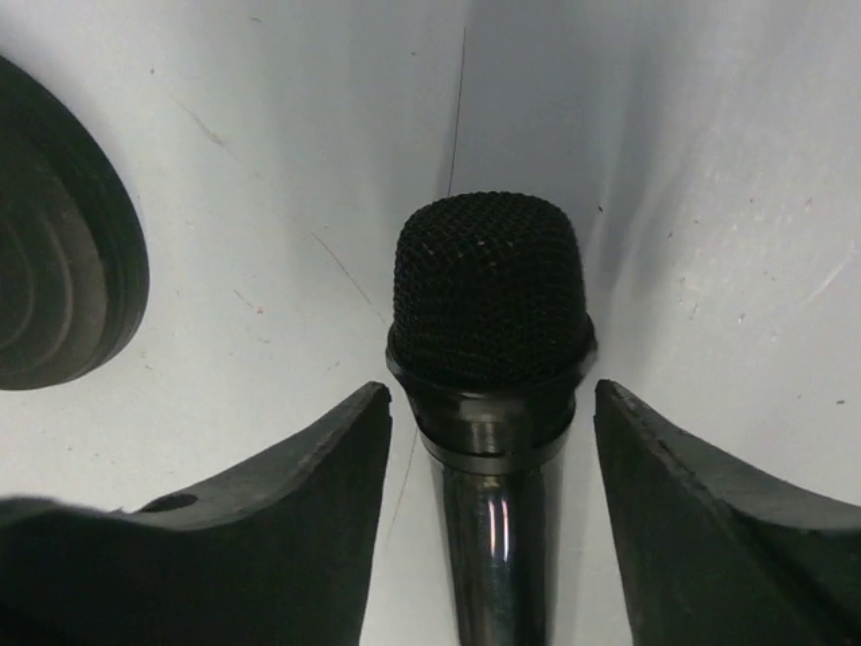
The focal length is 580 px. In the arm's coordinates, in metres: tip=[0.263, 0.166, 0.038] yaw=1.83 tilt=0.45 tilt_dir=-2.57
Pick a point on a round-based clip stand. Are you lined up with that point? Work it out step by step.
Round-based clip stand: at (31, 242)
Spot straight below the gripper: (492, 391)
Offset right in the image ≈ -0.133 m
Offset up in the image ≈ 0.030 m
Image right, in the arm's axes = (cos(yaw), sin(yaw)) = (cos(1.83), sin(1.83)) = (-0.256, 0.967)
Image up, in the arm's axes = (-sin(yaw), cos(yaw)) = (-0.967, -0.256)
Move = offset right · image right + offset up · image up = -0.133 · (-0.256, 0.967) + 0.030 · (-0.967, -0.256) = (0.005, -0.136) m
Goal = tip + move = (0.263, 0.166) + (0.005, -0.136) = (0.268, 0.030) m
Length of the move = √(0.005² + (-0.136)²) = 0.136 m
Lined up (within 0.02 m)? 0.136 ≥ 0.02, so no
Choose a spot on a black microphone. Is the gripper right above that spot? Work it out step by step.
Black microphone: at (491, 339)
Spot straight below the gripper: (492, 391)
Offset right in the image ≈ 0.002 m
Offset up in the image ≈ 0.022 m
Image right, in the arm's axes = (cos(yaw), sin(yaw)) = (cos(1.83), sin(1.83)) = (-0.256, 0.967)
Image up, in the arm's axes = (-sin(yaw), cos(yaw)) = (-0.967, -0.256)
Move = offset right · image right + offset up · image up = 0.002 · (-0.256, 0.967) + 0.022 · (-0.967, -0.256) = (-0.022, -0.004) m
Goal = tip + move = (0.263, 0.166) + (-0.022, -0.004) = (0.241, 0.162) m
Length of the move = √((-0.022)² + (-0.004)²) = 0.022 m
Lined up (within 0.02 m)? 0.022 ≥ 0.02, so no
